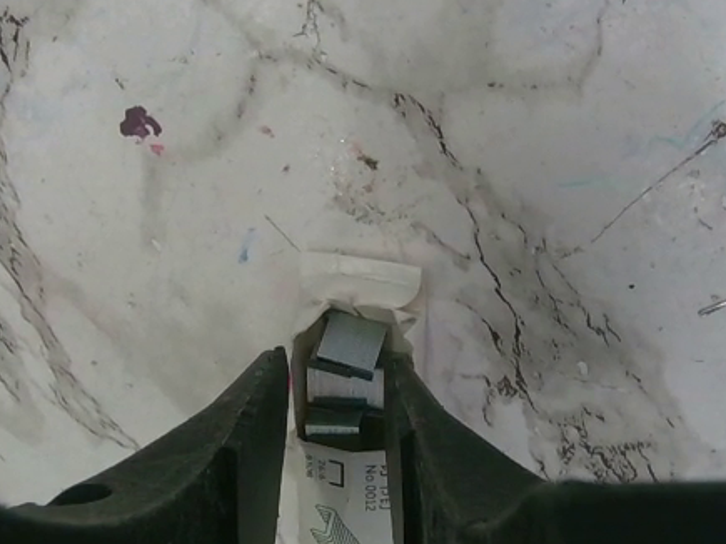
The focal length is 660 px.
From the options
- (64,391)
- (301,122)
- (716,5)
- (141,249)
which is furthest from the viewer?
(64,391)

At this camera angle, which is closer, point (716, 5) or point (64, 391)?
point (716, 5)

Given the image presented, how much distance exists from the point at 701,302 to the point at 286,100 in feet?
0.322

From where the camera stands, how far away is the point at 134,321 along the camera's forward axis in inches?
6.70

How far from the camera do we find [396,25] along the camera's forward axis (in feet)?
0.422

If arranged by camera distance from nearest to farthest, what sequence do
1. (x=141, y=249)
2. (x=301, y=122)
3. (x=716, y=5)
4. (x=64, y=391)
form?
(x=716, y=5), (x=301, y=122), (x=141, y=249), (x=64, y=391)

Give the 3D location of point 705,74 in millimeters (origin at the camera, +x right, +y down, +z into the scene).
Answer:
(63, -37, 121)

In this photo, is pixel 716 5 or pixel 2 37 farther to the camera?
pixel 2 37

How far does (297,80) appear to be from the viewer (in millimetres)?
137

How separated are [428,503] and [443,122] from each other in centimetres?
8.6

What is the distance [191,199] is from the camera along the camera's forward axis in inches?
6.01

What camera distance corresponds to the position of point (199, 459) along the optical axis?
3.42 inches

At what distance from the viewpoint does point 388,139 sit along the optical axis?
0.138 metres

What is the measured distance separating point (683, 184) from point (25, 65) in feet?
0.472

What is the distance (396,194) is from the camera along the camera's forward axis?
0.467ft

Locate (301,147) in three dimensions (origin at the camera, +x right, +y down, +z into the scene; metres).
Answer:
(-0.013, -0.027, 0.142)

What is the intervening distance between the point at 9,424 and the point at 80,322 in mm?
50

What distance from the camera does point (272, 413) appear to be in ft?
0.403

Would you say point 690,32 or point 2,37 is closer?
point 690,32

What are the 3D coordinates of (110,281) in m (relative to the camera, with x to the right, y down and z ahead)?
(-0.064, 0.002, 0.167)

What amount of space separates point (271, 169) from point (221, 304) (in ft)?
0.126

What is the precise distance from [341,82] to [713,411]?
111mm

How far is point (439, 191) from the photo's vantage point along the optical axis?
140 mm
